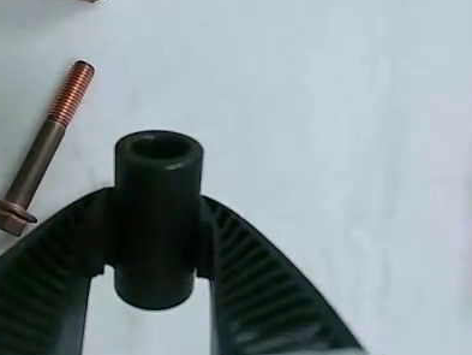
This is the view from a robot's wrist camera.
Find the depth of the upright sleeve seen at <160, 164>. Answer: About 4.7 inches.
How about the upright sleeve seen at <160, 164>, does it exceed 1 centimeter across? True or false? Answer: True.
